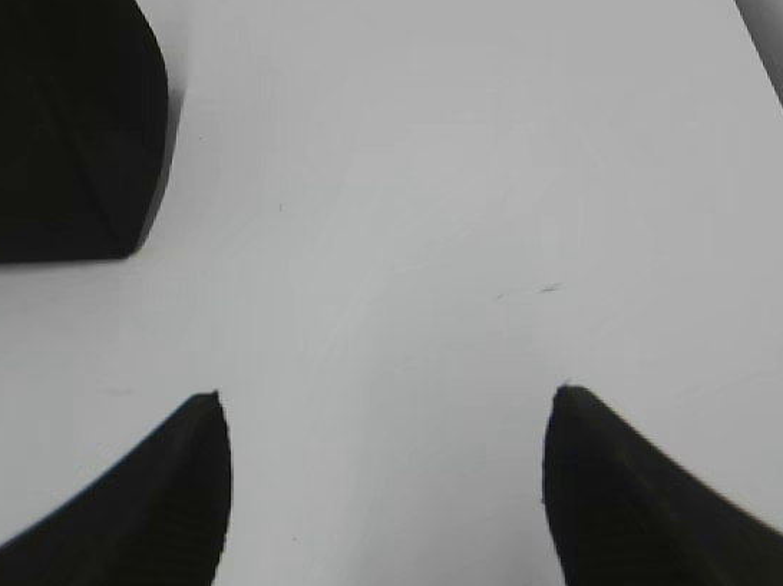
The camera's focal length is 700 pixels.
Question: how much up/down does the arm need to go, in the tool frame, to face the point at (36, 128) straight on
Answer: 1.5 centimetres up

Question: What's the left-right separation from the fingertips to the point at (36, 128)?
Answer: 14.8 centimetres to the left

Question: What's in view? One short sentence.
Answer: Two dark gripper fingers, a white surface with a few dark marks, and a black object at the upper left.

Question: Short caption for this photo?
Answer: Gripper over a scuffed white surface

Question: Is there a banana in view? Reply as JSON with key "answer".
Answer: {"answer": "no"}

